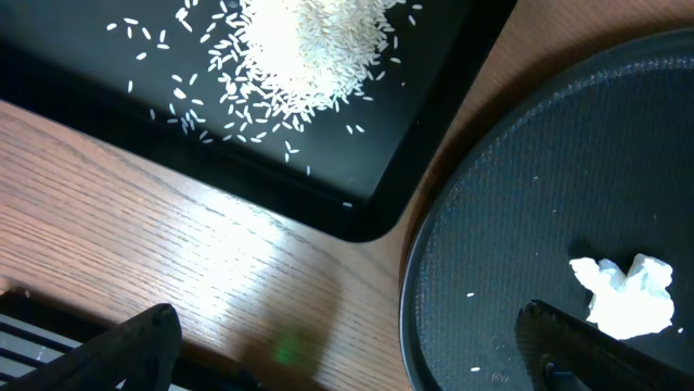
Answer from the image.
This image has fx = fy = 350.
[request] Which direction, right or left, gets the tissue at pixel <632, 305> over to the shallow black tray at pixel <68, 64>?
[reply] left
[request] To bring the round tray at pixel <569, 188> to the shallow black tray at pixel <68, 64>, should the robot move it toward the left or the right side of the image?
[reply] left
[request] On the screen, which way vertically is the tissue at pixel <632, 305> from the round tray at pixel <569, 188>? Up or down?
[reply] down
